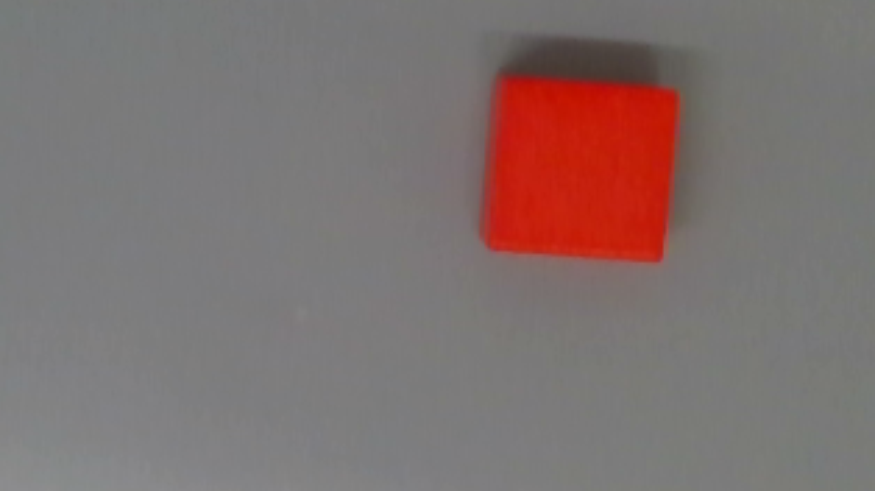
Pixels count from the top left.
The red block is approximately 4 centimeters in width.
